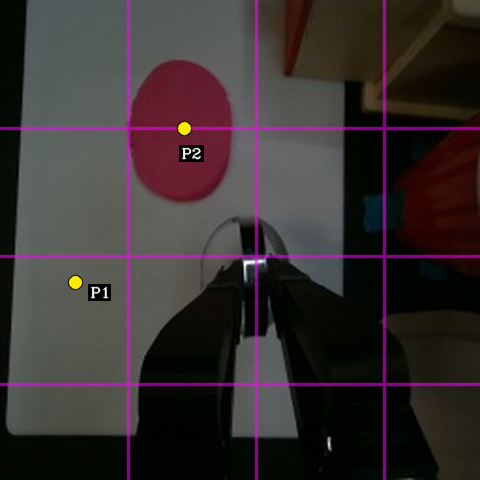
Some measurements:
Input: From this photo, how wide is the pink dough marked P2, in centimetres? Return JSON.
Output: {"result_cm": 8}
